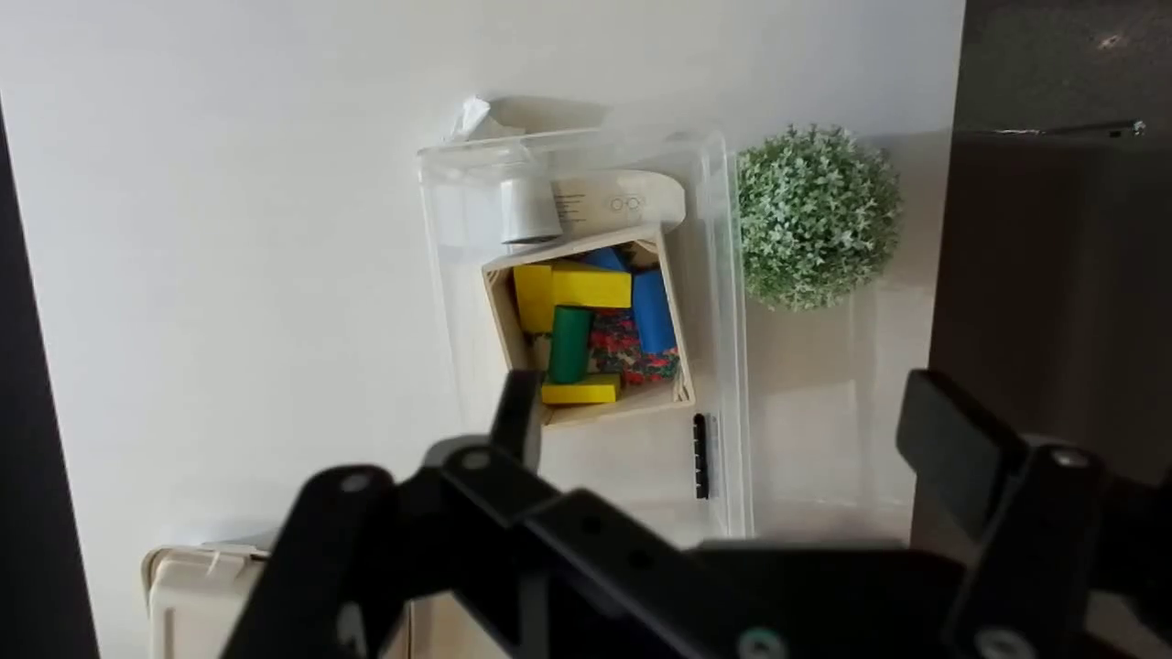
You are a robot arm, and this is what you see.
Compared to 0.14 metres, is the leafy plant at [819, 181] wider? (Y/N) N
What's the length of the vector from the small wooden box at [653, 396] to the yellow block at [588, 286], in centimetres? Estimated: 9.9 centimetres.
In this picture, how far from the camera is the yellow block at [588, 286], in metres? 0.508 metres.
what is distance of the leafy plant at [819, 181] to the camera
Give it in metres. It's 0.412 metres away.
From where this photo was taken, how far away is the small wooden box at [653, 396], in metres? 0.518 metres from the camera.
